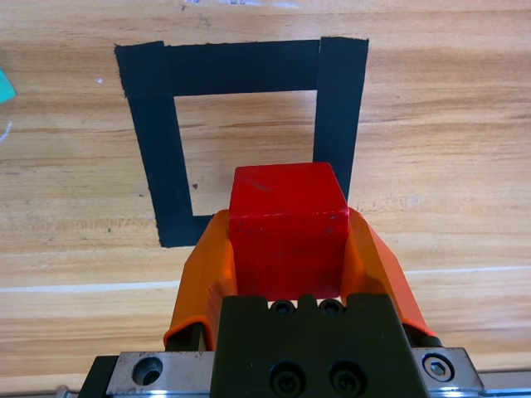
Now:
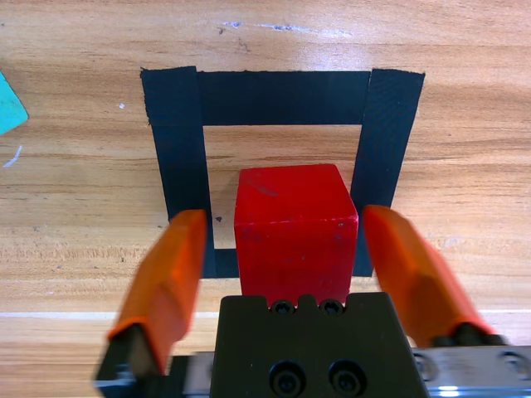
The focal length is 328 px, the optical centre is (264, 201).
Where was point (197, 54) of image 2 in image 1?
[163, 30]
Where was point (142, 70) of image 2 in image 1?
[116, 46]
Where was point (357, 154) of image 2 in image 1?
[315, 119]
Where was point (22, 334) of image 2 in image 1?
[20, 310]
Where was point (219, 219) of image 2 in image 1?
[195, 186]
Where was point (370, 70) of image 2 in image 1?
[319, 39]
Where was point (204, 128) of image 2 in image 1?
[175, 98]
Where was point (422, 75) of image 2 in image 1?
[366, 41]
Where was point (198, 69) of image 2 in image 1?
[166, 43]
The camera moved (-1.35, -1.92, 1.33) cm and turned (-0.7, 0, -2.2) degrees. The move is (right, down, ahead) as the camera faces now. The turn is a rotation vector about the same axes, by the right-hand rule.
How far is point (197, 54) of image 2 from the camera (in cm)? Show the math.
In image 1: (163, 30)
Lens distortion: small
With the camera's turn undone = (163, 30) rotated by (0.7, 0, 2.2) degrees = (169, 21)
Shift in y = 21 − 54 = -33 px
Pixels from centre = 21 − 201 = -180 px
Depth = (focal length × move down − pixels from centre × move ahead) / shift = (328 × (-1.92) − (-180) × 1.33) / (-33) = (-629.76 − (-239.4)) / (-33) = -390.36 / (-33) = 11.8 cm
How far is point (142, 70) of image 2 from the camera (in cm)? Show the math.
In image 1: (116, 46)
Lens distortion: small
With the camera's turn undone = (116, 46) rotated by (0.7, 0, 2.2) degrees = (121, 35)
Shift in y = 35 − 70 = -35 px
Pixels from centre = 35 − 201 = -166 px
Depth = (focal length × move down − pixels from centre × move ahead) / shift = (328 × (-1.92) − (-166) × 1.33) / (-35) = (-629.76 − (-220.78)) / (-35) = -408.98 / (-35) = 11.7 cm
